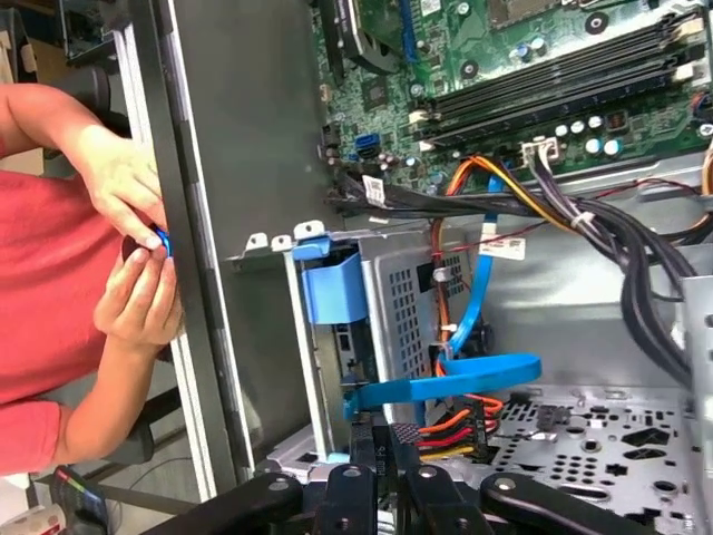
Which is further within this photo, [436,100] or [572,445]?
[436,100]

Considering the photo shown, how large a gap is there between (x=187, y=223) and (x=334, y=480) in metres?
0.162

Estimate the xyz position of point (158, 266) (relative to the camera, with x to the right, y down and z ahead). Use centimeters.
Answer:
(-20.6, -0.6, 46.6)

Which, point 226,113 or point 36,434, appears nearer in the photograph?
point 226,113

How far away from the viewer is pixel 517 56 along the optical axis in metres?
0.274

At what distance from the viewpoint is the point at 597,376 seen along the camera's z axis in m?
0.291

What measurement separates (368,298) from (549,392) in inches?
7.02

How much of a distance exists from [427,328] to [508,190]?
0.300ft

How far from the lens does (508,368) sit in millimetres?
171

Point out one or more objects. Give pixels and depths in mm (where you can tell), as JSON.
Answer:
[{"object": "black power connector", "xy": [380, 441], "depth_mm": 149}, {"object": "blue data cable", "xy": [446, 389]}]

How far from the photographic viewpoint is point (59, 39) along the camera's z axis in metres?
1.831

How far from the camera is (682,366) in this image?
159mm

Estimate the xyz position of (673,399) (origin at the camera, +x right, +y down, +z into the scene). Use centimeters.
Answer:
(19.6, 7.8, 26.8)

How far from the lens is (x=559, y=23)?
0.260 meters

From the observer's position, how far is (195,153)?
22.4 centimetres

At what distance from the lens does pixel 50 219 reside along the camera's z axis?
65.8 cm

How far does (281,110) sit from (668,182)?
24.3 centimetres

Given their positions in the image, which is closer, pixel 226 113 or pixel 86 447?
pixel 226 113
